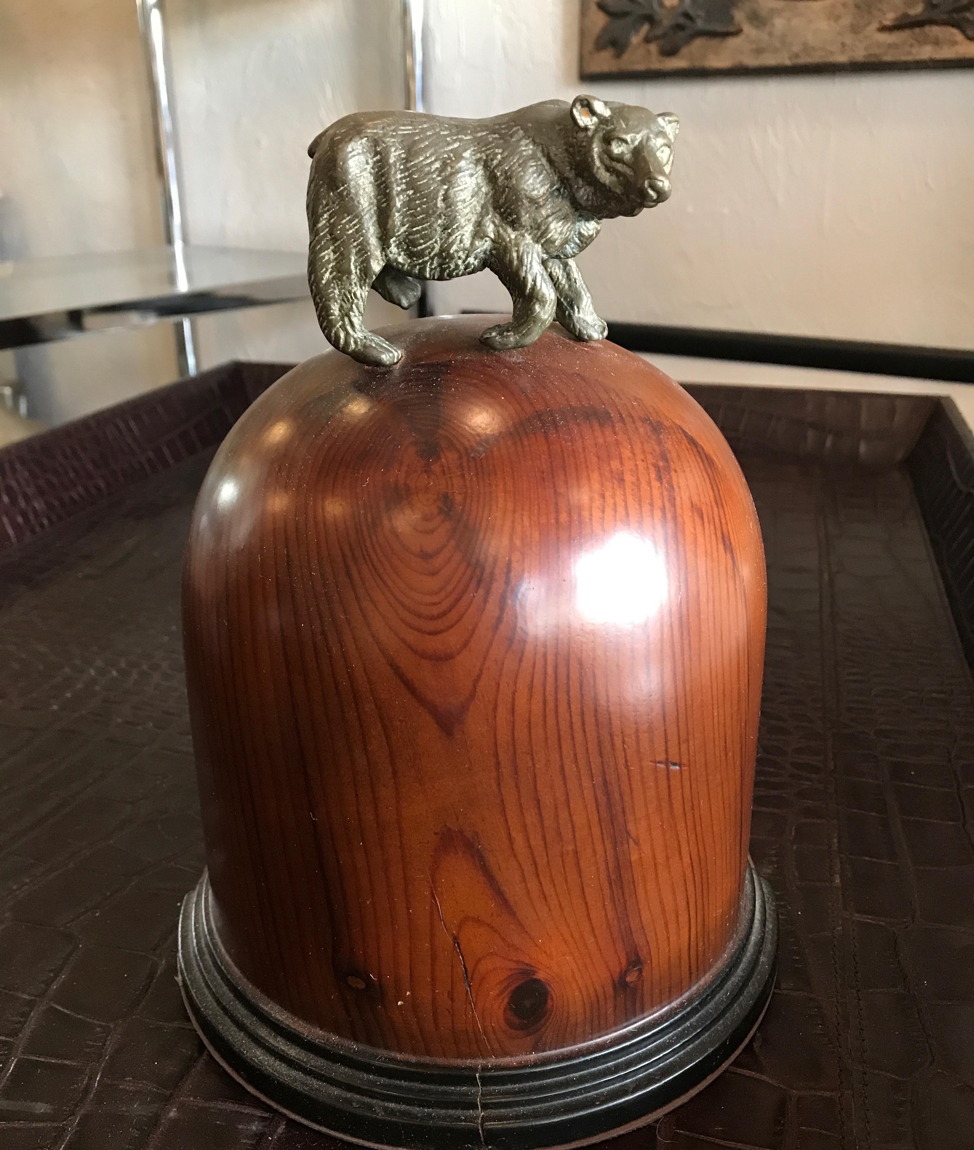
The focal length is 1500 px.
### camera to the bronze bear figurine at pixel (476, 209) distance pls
About 40.7 cm

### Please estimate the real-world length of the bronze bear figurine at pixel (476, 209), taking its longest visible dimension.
About 10.0 cm

